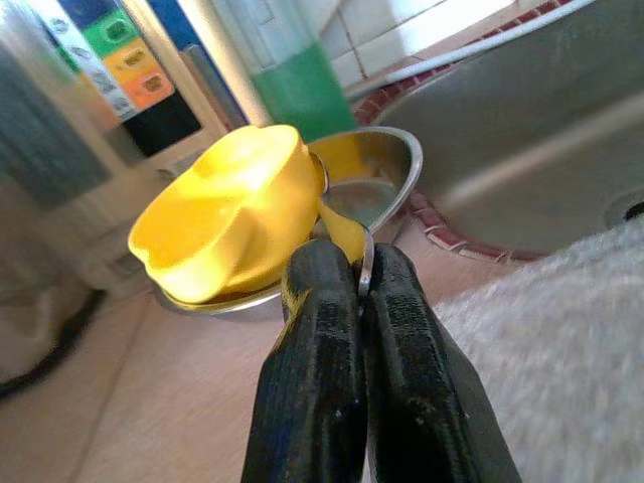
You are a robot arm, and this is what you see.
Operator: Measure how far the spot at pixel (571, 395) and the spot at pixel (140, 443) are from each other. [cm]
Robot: approx. 16.4cm
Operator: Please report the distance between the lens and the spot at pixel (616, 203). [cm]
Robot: approx. 36.6cm
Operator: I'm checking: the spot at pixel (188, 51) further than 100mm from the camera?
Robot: yes
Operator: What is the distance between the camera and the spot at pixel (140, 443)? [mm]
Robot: approx. 172mm
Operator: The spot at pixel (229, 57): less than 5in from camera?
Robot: no
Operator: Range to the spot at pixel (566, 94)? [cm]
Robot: approx. 42.3cm
